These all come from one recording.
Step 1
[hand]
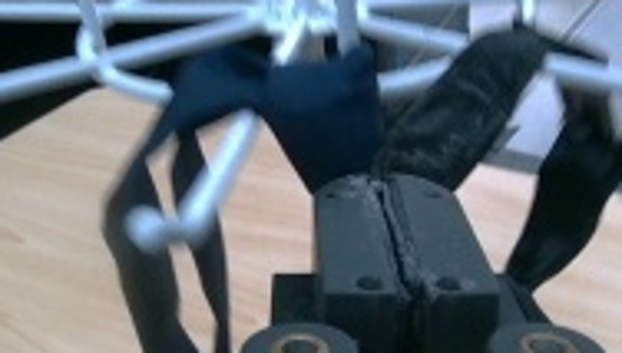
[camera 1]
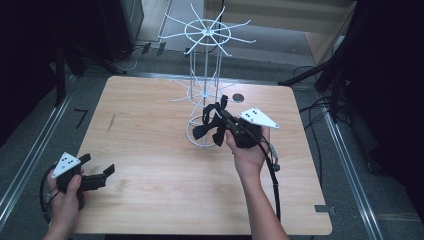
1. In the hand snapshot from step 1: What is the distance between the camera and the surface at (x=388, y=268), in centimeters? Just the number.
8.6
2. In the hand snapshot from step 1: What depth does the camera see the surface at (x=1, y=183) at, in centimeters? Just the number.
51.1
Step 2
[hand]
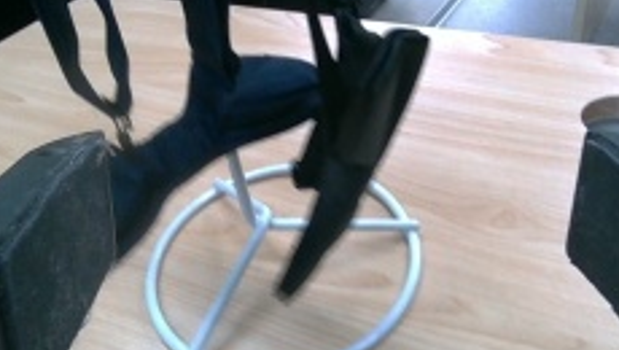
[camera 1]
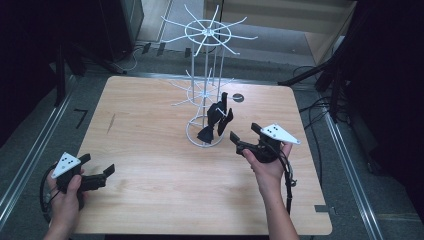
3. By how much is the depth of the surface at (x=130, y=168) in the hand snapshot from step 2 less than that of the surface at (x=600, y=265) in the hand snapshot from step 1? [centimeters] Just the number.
20.0
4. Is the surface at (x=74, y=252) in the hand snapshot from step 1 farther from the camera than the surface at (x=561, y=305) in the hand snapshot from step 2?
yes
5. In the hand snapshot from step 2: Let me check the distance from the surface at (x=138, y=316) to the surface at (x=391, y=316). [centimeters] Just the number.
11.9
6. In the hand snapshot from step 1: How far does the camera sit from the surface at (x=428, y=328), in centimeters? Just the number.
7.9
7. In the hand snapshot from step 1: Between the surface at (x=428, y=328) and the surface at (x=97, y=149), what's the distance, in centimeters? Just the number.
49.3
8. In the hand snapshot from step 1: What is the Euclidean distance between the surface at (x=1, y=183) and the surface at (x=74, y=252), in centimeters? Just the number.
11.6
